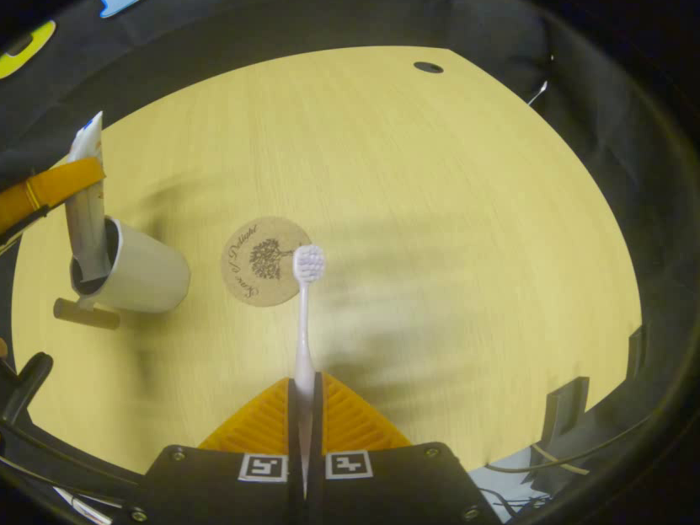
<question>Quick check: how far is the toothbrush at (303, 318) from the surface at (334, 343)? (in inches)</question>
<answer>3.0 inches</answer>
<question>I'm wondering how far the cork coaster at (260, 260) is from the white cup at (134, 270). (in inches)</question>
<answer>4.3 inches</answer>
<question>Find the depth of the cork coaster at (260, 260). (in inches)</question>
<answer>9.3 inches</answer>
